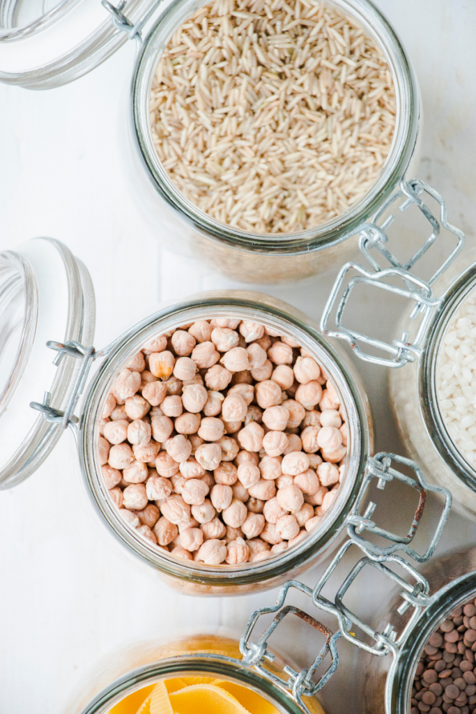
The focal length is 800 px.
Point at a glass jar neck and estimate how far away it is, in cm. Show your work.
Position in the image: (323, 357)
Endpoints: (224, 293), (237, 586)
Span in the image = sqrt((237 - 224)**2 + (586 - 293)**2) = 293 px
True span ~ 9.8 cm
Distance = focal length * true span / span in the image = 800 * 9.8 / 293 = 26.8 cm
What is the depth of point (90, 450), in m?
0.27
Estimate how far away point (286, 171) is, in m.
0.30
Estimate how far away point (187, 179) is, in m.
0.29
